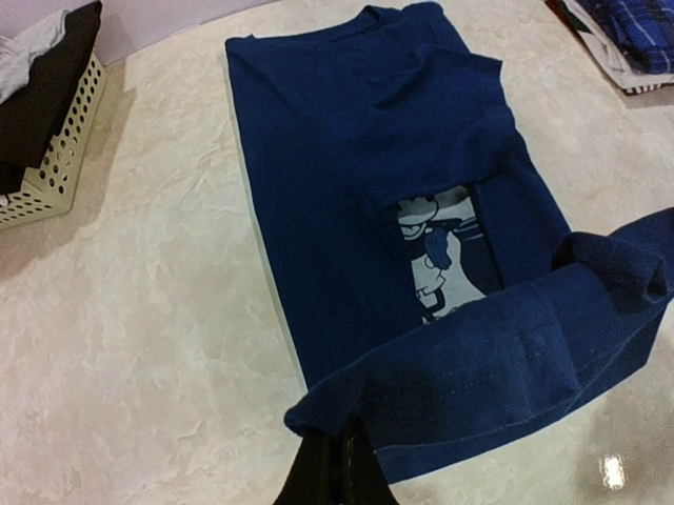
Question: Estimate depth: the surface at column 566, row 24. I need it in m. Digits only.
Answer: 0.349

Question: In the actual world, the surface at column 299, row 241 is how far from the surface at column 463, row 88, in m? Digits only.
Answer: 0.208

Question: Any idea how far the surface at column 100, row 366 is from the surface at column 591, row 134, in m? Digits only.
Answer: 0.506

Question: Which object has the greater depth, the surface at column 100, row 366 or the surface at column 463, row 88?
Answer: surface at column 463, row 88

